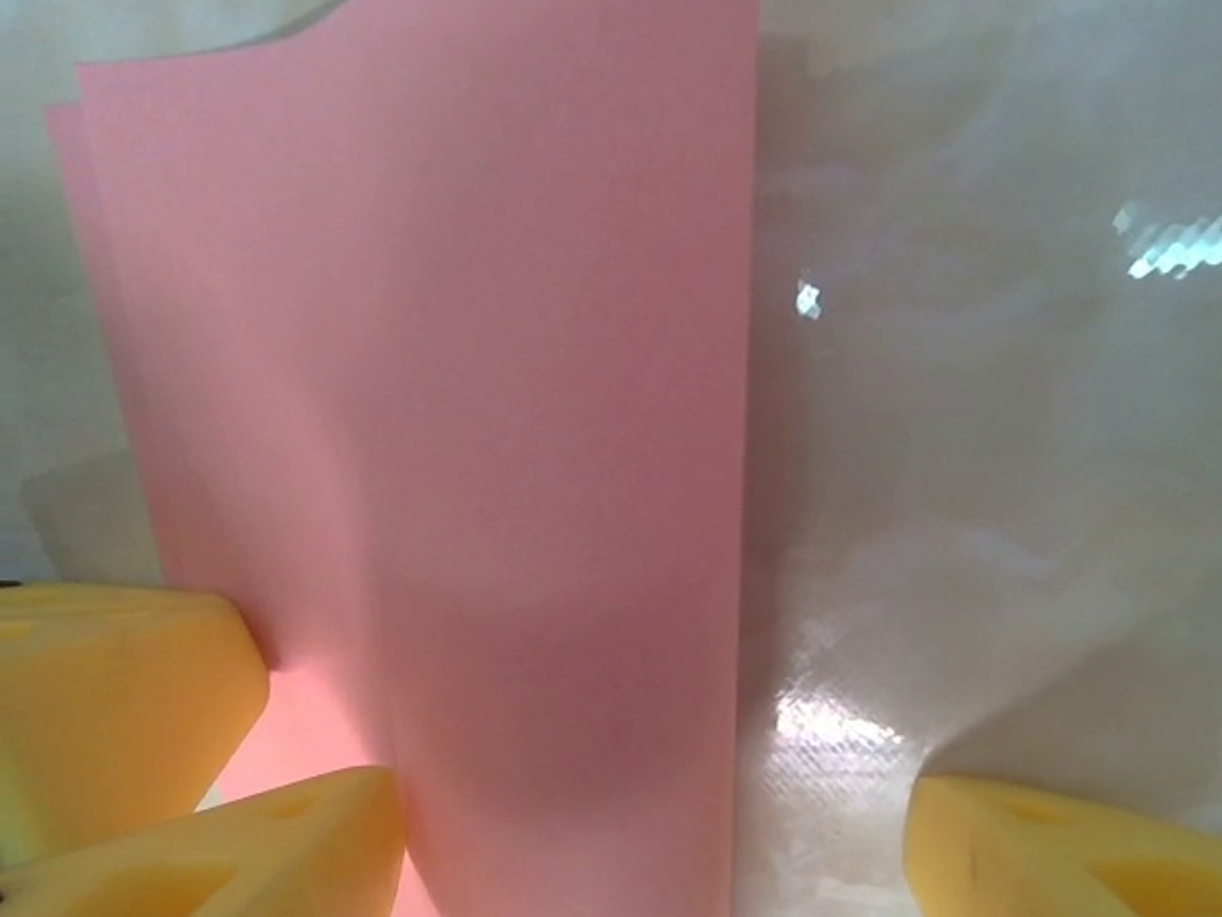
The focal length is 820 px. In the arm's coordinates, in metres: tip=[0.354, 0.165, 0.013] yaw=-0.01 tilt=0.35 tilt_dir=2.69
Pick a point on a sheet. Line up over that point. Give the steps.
Sheet: pixel (455, 407)
Going straight down, the gripper lands at: (666, 801)
Error right in the picture ≈ -0.023 m
Error up in the picture ≈ 0.045 m
Picture right, in the arm's axes = (cos(yaw), sin(yaw)) = (cos(-0.01), sin(-0.01)) = (1.000, -0.010)
Picture up, in the arm's axes = (-sin(yaw), cos(yaw)) = (0.010, 1.000)
Move = error right × picture right + error up × picture up = -0.023 × (1.000, -0.010) + 0.045 × (0.010, 1.000) = (-0.023, 0.045) m
Goal = tip + move = (0.354, 0.165) + (-0.023, 0.045) = (0.331, 0.210) m
Distance to move = √((-0.023)² + 0.045²) = 0.051 m
Lined up to begin with (within 0.02 m)? 0.051 ≥ 0.02, so no
